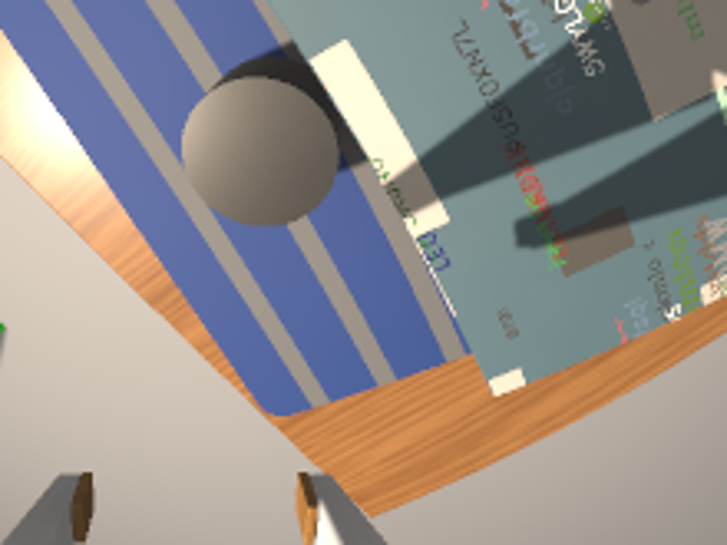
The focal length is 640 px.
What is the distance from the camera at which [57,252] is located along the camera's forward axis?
122.6 centimetres

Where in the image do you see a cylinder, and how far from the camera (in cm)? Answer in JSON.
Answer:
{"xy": [262, 143], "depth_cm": 20.5}

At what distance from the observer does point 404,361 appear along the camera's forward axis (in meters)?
0.29

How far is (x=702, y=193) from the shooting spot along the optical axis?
0.680ft

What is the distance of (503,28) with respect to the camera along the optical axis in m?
0.18

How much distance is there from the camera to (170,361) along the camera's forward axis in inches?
53.49

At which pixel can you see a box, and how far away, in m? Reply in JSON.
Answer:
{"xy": [563, 18], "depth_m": 0.182}

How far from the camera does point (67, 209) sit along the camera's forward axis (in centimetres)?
25.9

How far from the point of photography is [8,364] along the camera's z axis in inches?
54.48

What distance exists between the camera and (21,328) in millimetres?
1327
